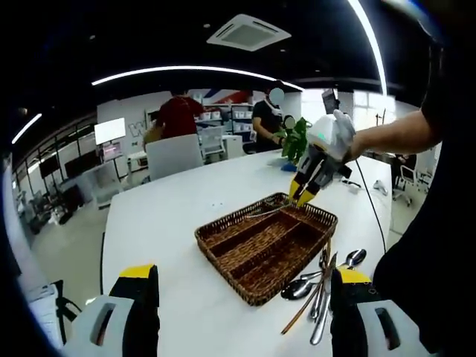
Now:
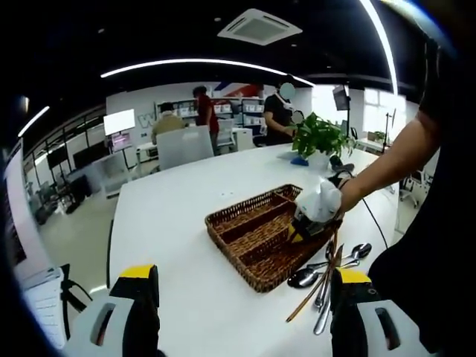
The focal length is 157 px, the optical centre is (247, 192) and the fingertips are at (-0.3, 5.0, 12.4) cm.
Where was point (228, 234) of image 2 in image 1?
[219, 247]
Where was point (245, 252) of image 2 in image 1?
[237, 266]
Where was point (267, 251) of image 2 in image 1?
[259, 263]
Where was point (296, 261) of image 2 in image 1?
[288, 273]
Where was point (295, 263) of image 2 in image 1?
[288, 275]
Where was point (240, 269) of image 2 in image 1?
[232, 283]
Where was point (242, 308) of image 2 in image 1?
[235, 322]
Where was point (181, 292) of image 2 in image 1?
[174, 307]
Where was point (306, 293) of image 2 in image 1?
[301, 304]
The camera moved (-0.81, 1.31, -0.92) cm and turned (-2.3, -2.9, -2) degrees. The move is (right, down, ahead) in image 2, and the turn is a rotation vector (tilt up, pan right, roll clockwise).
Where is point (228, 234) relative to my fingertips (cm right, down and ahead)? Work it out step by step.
Same point in image 1: (219, 247)
Lens distortion: small
Corrected for the turn = (219, 247) rotated by (2.3, 2.9, 2) degrees = (226, 239)
Parallax in y = 239 - 234 = 5 px, too small to triangulate
Depth ~ 38.5 cm
Right of the camera ~ -4.7 cm
Down from the camera ~ 10.6 cm
Offset = (right, down, depth) - fingertips = (-4.7, 10.6, 38.5) - (-0.3, 5.0, 12.4) = (-4.4, 5.6, 26.1) cm
Between the fingers? no
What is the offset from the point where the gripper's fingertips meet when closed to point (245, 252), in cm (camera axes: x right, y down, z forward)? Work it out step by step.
Same point in image 1: (237, 266)
Lens distortion: small
Corrected for the turn = (237, 266) rotated by (2.3, 2.9, 2) degrees = (243, 258)
Parallax in y = 258 - 252 = 6 px, too small to triangulate
Depth ~ 31.5 cm
Right of the camera ~ -0.3 cm
Down from the camera ~ 12.6 cm
Offset = (right, down, depth) - fingertips = (-0.3, 12.6, 31.5) - (-0.3, 5.0, 12.4) = (0.0, 7.6, 19.1) cm
Between the fingers? no
